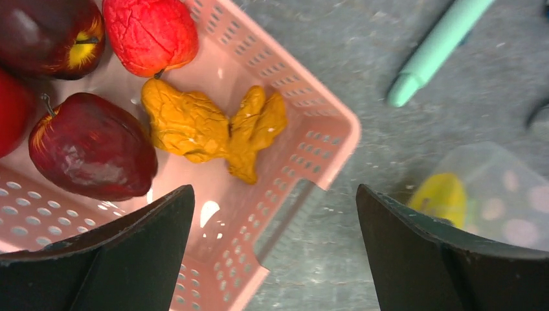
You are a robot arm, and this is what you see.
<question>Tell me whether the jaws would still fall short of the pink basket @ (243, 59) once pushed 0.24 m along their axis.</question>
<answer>No.</answer>
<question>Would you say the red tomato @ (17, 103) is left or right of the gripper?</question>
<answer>Left.</answer>
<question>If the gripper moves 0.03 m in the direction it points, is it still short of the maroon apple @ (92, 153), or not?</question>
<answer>Yes.</answer>
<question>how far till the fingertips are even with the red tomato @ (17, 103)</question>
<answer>0.066 m.</answer>
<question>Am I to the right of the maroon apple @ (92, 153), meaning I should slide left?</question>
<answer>Yes.</answer>
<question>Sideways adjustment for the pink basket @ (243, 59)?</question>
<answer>Left 0.030 m.</answer>
